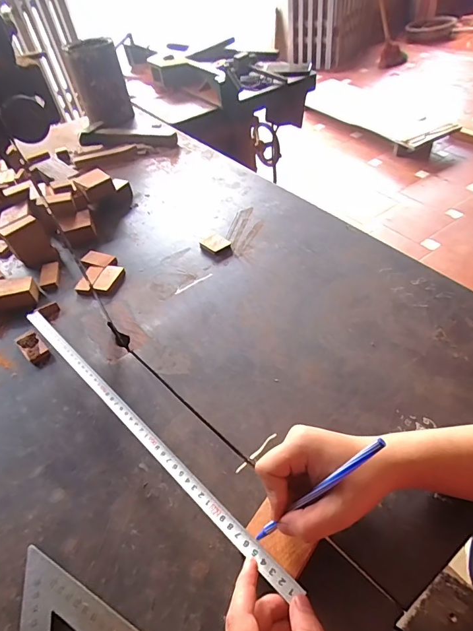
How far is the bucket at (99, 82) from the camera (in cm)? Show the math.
Opposite edges: (86, 39), (112, 127)
Actual size ≈ 24.3 cm
Apparent size = √((112 - 86)² + (127 - 39)²) = 92 px
Focal length ≈ 380 px
Depth = focal length · actual size / apparent size = 380 · 24.3 / 92 = 100.4 cm
